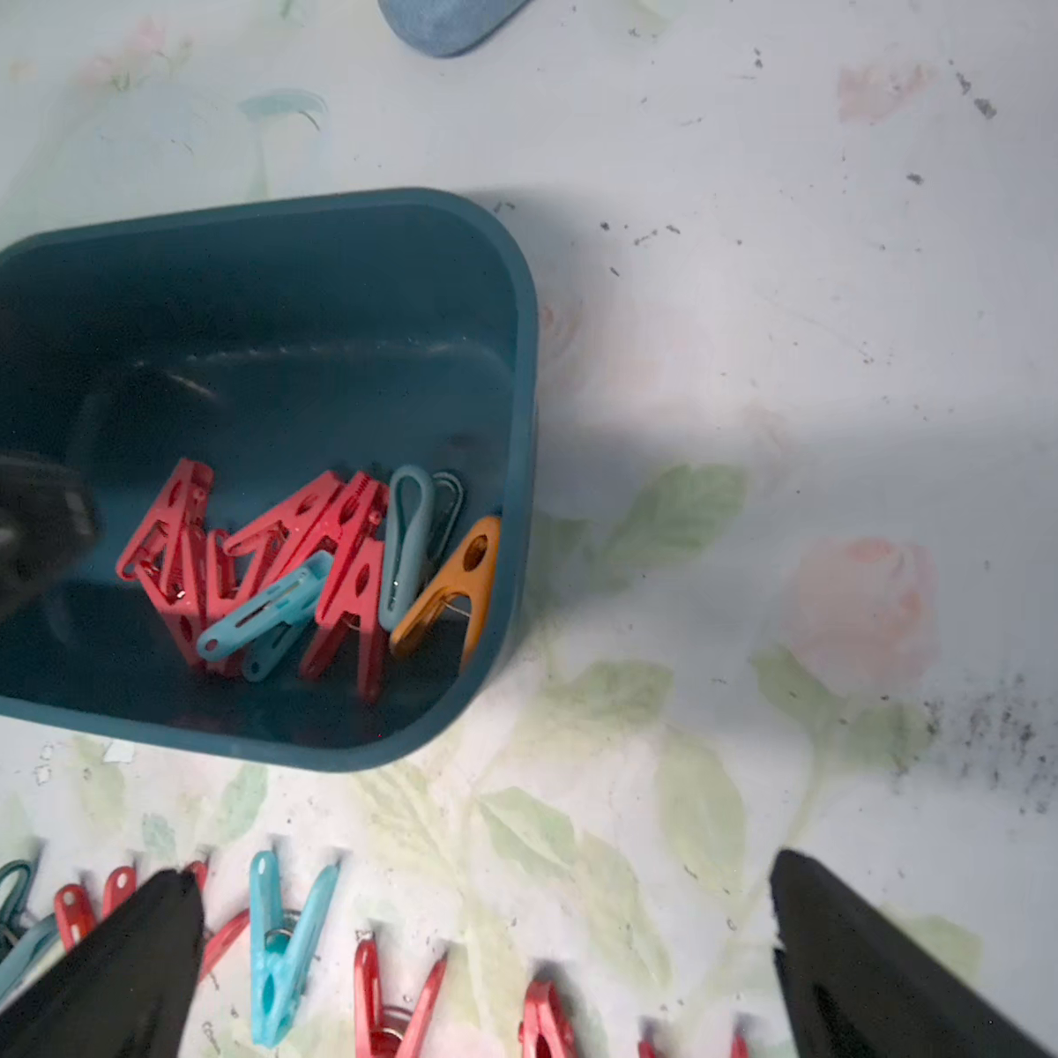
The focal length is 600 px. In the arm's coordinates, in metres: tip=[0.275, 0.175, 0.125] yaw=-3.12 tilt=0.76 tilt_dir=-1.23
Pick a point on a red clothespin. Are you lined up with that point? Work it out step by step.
Red clothespin: at (546, 1016)
Spot straight below the gripper: (569, 796)
Error right in the picture ≈ -0.008 m
Error up in the picture ≈ -0.057 m
Picture right, in the arm's axes = (cos(yaw), sin(yaw)) = (cos(-3.12), sin(-3.12)) = (-1.000, -0.022)
Picture up, in the arm's axes = (-sin(yaw), cos(yaw)) = (0.022, -1.000)
Move = error right · picture right + error up · picture up = -0.008 · (-1.000, -0.022) + (-0.057) · (0.022, -1.000) = (0.007, 0.057) m
Target = tip + move = (0.275, 0.175) + (0.007, 0.057) = (0.282, 0.232) m
Length of the move = √(0.007² + 0.057²) = 0.057 m
Lined up (within 0.02 m)? 0.057 ≥ 0.02, so no
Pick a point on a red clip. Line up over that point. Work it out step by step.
Red clip: at (352, 592)
Spot straight below the gripper: (569, 796)
Error right in the picture ≈ -0.076 m
Error up in the picture ≈ 0.066 m
Picture right, in the arm's axes = (cos(yaw), sin(yaw)) = (cos(-3.12), sin(-3.12)) = (-1.000, -0.022)
Picture up, in the arm's axes = (-sin(yaw), cos(yaw)) = (0.022, -1.000)
Move = error right · picture right + error up · picture up = -0.076 · (-1.000, -0.022) + 0.066 · (0.022, -1.000) = (0.077, -0.064) m
Target = tip + move = (0.275, 0.175) + (0.077, -0.064) = (0.352, 0.111) m
Length of the move = √(0.077² + (-0.064)²) = 0.100 m
Lined up to begin with (within 0.02 m)? 0.100 ≥ 0.02, so no
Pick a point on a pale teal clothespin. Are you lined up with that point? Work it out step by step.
Pale teal clothespin: at (281, 949)
Spot straight below the gripper: (569, 796)
Error right in the picture ≈ -0.102 m
Error up in the picture ≈ -0.051 m
Picture right, in the arm's axes = (cos(yaw), sin(yaw)) = (cos(-3.12), sin(-3.12)) = (-1.000, -0.022)
Picture up, in the arm's axes = (-sin(yaw), cos(yaw)) = (0.022, -1.000)
Move = error right · picture right + error up · picture up = -0.102 · (-1.000, -0.022) + (-0.051) · (0.022, -1.000) = (0.101, 0.053) m
Target = tip + move = (0.275, 0.175) + (0.101, 0.053) = (0.376, 0.228) m
Length of the move = √(0.101² + 0.053²) = 0.114 m
Lined up (within 0.02 m)? 0.114 ≥ 0.02, so no
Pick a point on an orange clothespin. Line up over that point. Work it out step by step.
Orange clothespin: at (464, 578)
Spot straight below the gripper: (569, 796)
Error right in the picture ≈ -0.031 m
Error up in the picture ≈ 0.067 m
Picture right, in the arm's axes = (cos(yaw), sin(yaw)) = (cos(-3.12), sin(-3.12)) = (-1.000, -0.022)
Picture up, in the arm's axes = (-sin(yaw), cos(yaw)) = (0.022, -1.000)
Move = error right · picture right + error up · picture up = -0.031 · (-1.000, -0.022) + 0.067 · (0.022, -1.000) = (0.032, -0.066) m
Target = tip + move = (0.275, 0.175) + (0.032, -0.066) = (0.307, 0.109) m
Length of the move = √(0.032² + (-0.066)²) = 0.073 m
Lined up to begin with (within 0.02 m)? 0.073 ≥ 0.02, so no
